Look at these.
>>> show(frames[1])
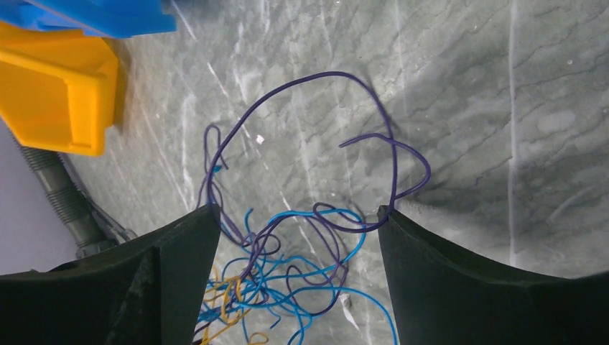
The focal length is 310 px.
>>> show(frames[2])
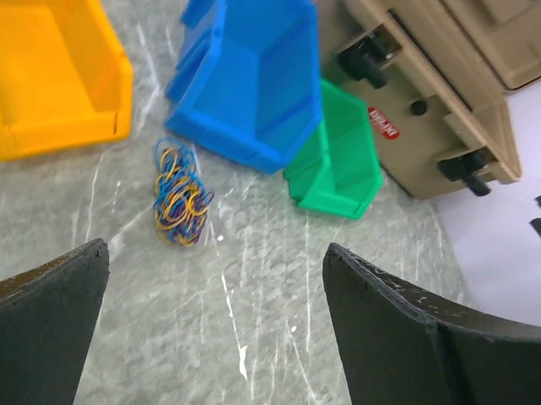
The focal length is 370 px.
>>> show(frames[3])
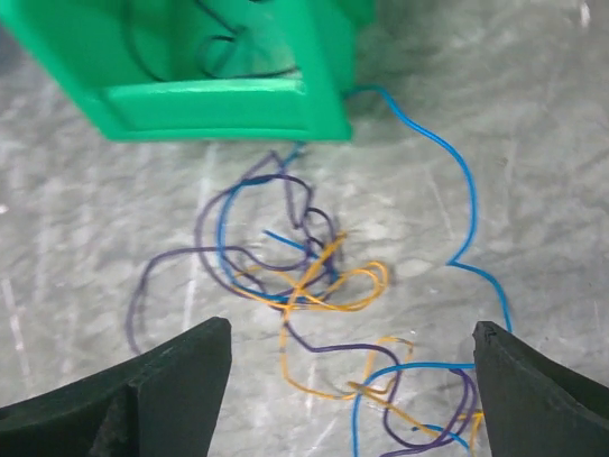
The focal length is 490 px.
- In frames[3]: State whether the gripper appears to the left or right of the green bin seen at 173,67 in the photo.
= right
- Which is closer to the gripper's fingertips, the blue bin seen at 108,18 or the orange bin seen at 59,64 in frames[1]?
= blue bin
